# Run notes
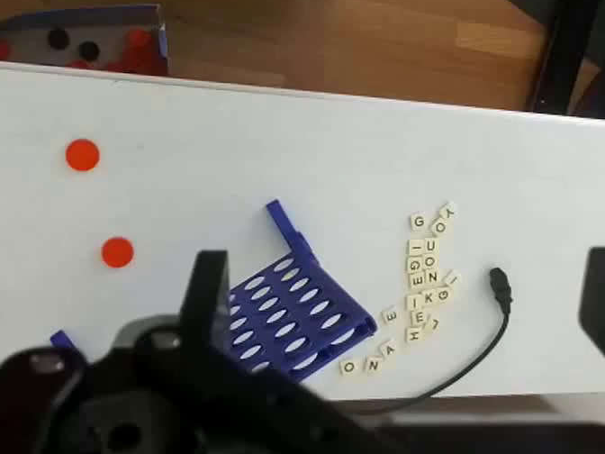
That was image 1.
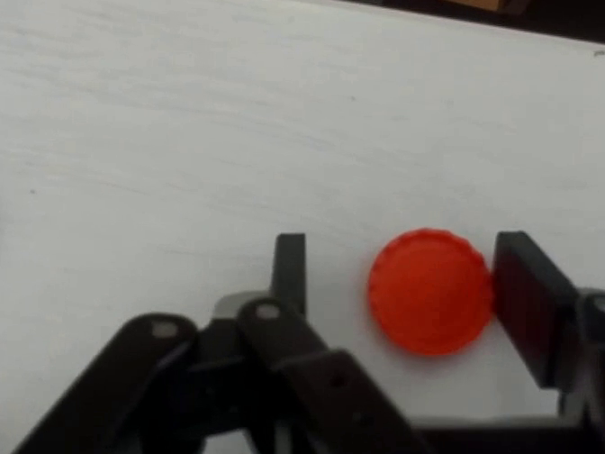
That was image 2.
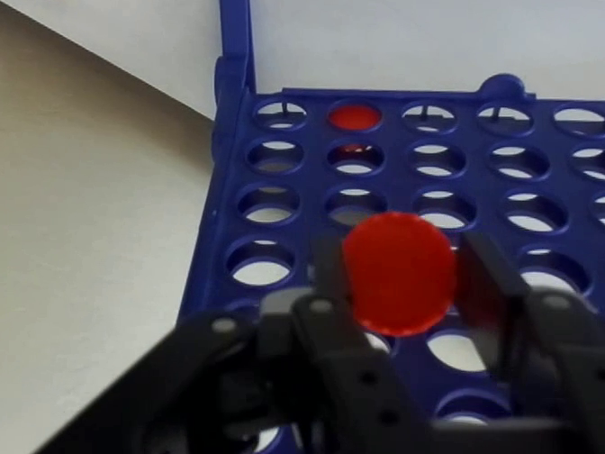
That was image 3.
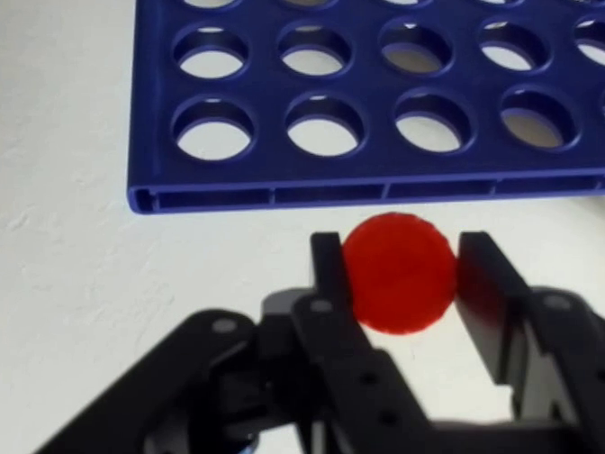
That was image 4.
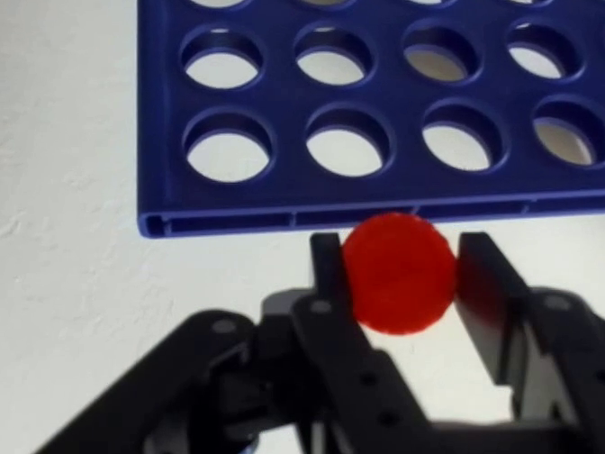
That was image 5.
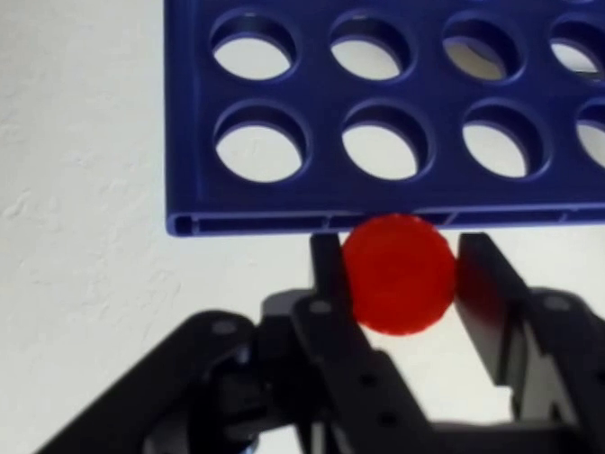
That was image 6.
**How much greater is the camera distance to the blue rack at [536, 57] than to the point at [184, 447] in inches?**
Roughly 3.9 inches.

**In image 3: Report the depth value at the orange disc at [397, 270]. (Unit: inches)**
Maybe 6.5 inches.

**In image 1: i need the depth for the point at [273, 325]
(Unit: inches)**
Looks like 22.4 inches.

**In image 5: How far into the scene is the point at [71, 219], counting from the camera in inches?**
Looks like 11.1 inches.

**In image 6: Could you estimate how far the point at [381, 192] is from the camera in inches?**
Roughly 6.9 inches from the viewpoint.

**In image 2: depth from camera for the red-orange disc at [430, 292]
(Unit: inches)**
About 6.7 inches from the camera.

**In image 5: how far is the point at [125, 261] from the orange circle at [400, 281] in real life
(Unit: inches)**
I get 6.5 inches.

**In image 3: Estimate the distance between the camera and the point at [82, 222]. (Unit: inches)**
14.0 inches from the camera.

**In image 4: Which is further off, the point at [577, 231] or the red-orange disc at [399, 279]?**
Probably the point at [577, 231].

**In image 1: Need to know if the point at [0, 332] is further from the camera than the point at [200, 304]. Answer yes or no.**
yes

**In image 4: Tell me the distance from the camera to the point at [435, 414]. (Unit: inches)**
Looks like 16.3 inches.

